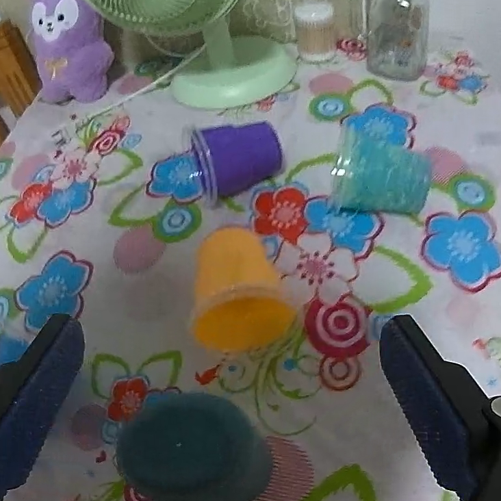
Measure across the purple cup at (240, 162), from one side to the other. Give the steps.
Real size: about 6.1 cm
Edges: (228, 125), (249, 188)
Size in the image = sqrt((249 - 228)^2 + (188 - 125)^2) = 66 px
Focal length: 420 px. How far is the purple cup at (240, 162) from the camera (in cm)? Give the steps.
Distance from the camera = focal length * real size / size in the image = 420 * 6.1 / 66 = 38.8 cm
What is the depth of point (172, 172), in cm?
45.6
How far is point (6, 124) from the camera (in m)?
0.795
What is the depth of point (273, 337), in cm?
29.7
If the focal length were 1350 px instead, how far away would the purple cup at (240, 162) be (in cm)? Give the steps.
Distance from the camera = focal length * real size / size in the image = 1350 * 6.1 / 66 = 124.8 cm
